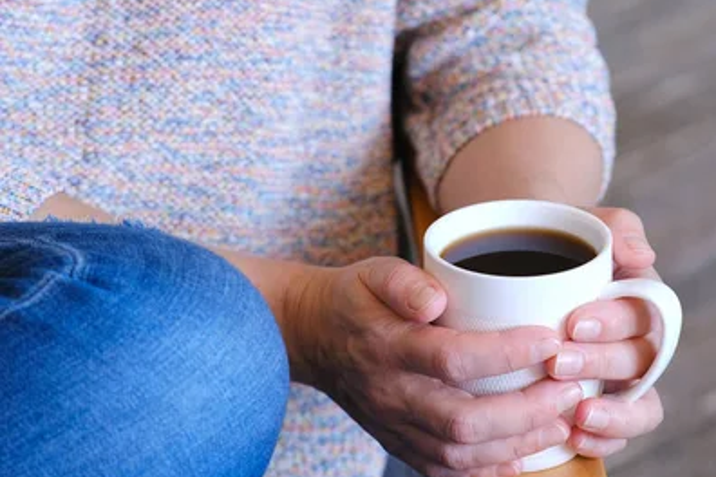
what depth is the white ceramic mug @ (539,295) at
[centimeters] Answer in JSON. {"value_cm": 83.1}
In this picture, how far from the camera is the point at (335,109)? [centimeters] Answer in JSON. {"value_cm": 106.4}
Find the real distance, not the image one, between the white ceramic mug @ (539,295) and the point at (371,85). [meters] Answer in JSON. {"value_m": 0.277}
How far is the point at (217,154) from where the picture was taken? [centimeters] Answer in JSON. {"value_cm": 102.7}
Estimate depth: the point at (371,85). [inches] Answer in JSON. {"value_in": 42.0}
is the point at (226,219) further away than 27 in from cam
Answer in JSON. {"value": true}
